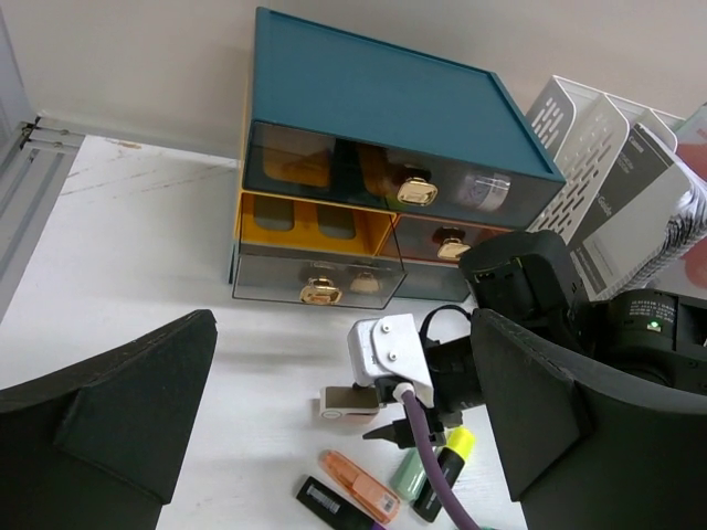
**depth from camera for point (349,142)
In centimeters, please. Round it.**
It's 38 cm away.

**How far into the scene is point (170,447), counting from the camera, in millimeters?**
Somewhere near 117 mm.

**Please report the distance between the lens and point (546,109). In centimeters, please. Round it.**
The depth is 54 cm.

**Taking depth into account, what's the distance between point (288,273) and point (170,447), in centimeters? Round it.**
Roughly 39 cm in a straight line.

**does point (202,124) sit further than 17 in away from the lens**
yes

